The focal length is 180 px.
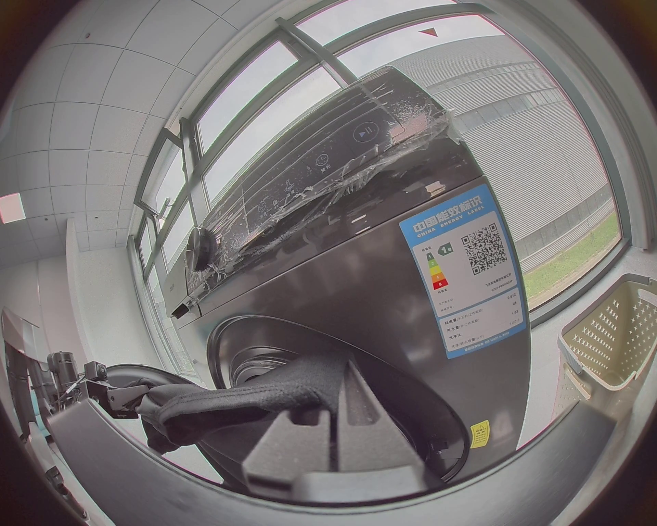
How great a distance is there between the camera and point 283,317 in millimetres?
169

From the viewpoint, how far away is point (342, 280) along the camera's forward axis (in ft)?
0.445

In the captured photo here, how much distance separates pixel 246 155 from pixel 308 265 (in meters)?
1.392

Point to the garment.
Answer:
(287, 393)

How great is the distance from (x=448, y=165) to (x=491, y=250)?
0.203 feet

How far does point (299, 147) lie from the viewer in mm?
133

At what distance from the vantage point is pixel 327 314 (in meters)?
0.146

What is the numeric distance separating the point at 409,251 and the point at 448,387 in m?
0.122

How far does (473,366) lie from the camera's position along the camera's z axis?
3.96 inches

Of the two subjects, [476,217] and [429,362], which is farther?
[429,362]

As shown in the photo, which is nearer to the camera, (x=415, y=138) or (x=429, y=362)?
(x=415, y=138)

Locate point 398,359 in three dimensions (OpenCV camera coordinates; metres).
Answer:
(0.057, 0.078, 0.127)

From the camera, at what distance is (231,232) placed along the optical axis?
6.89 inches

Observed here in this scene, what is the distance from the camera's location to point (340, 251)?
0.433 ft

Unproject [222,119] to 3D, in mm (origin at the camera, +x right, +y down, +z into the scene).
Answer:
(-934, -1254, 1154)

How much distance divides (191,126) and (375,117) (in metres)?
2.349

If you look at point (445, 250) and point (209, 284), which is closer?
point (445, 250)

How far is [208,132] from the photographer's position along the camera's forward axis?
1259 millimetres
